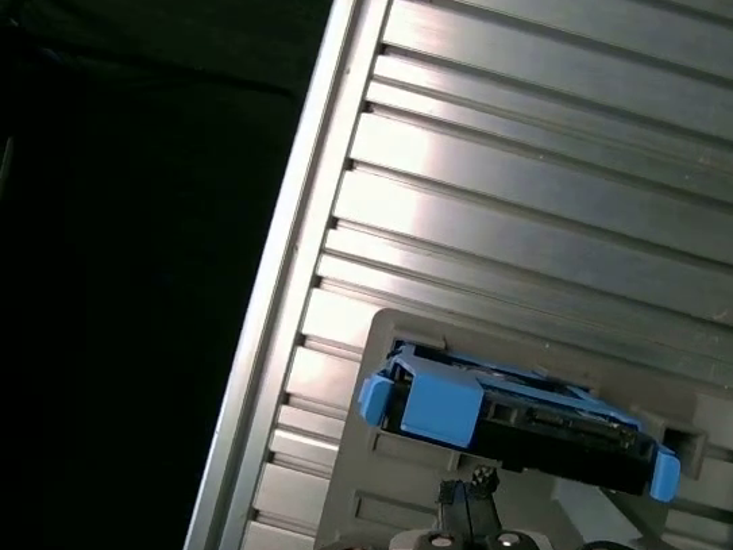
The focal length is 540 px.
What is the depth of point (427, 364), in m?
0.226
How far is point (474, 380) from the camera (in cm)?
21.4
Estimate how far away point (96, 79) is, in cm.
110.7
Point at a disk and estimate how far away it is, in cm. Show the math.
Location: (519, 420)
Edges: (367, 378), (679, 466)
Apparent span = √((679 − 367)² + (466 − 378)²) = 324 px
True span ≈ 11.4 cm
Depth = focal length × true span / apparent span = 540 × 11.4 / 324 = 19.0 cm
